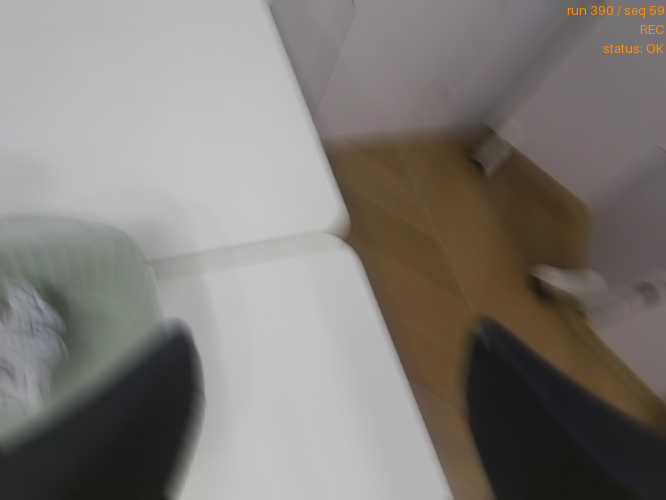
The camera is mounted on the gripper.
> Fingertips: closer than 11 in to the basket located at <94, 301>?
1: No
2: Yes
1: No
